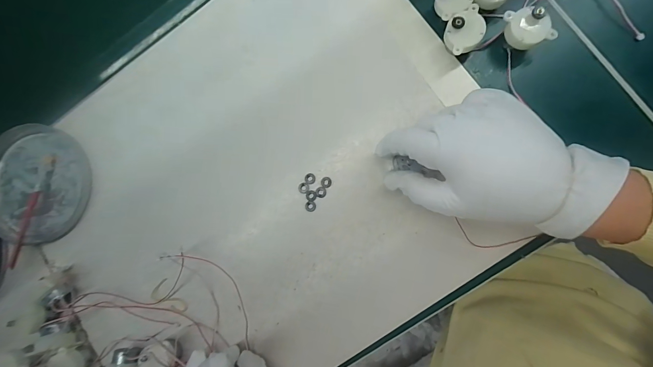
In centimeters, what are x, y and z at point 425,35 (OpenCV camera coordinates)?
(9.6, -14.4, 29.2)

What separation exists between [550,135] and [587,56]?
0.439ft

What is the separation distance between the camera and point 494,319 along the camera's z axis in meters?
0.258

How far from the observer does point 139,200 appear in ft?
1.065

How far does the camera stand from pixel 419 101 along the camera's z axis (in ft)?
0.949

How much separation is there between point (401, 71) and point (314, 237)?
0.184 m

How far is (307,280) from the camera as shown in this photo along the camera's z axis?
0.291 m

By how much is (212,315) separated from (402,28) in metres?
0.341

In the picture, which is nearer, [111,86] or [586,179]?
[586,179]

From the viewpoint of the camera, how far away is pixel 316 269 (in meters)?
0.291

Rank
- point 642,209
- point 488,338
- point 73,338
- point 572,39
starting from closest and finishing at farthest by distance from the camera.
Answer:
point 642,209, point 488,338, point 572,39, point 73,338

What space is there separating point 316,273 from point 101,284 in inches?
9.70

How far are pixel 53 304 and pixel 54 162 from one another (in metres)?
0.148

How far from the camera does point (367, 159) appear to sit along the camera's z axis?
11.46 inches

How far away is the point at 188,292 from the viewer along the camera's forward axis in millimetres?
306

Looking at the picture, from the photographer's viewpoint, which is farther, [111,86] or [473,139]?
[111,86]

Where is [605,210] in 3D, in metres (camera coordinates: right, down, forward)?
(0.173, 0.017, 0.186)

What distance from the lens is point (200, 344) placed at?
30.0 cm

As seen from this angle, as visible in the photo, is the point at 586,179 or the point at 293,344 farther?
the point at 293,344

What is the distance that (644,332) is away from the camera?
293mm

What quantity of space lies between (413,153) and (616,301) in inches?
12.12

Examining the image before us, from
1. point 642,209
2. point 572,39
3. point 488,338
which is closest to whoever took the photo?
point 642,209

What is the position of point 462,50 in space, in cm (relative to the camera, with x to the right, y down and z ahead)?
(11.9, -11.6, 26.3)
